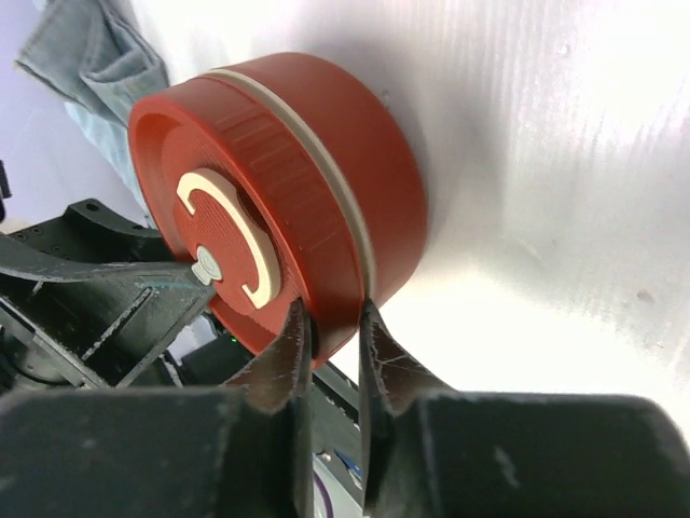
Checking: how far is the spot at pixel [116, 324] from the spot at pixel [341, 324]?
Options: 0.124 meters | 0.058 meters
0.124 meters
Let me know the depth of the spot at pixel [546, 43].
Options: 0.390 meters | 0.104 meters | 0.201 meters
0.104 meters
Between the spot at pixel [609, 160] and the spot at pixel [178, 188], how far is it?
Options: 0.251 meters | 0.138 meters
0.138 meters
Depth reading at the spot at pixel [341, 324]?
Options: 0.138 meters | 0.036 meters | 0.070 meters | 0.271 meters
0.138 meters
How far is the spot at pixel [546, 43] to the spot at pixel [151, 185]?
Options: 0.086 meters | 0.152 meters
0.152 meters
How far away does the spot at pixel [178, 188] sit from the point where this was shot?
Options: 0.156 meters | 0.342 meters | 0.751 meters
0.156 meters
